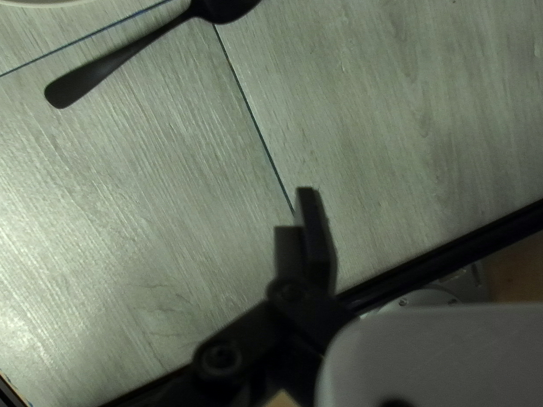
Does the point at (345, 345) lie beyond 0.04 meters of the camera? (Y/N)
Y
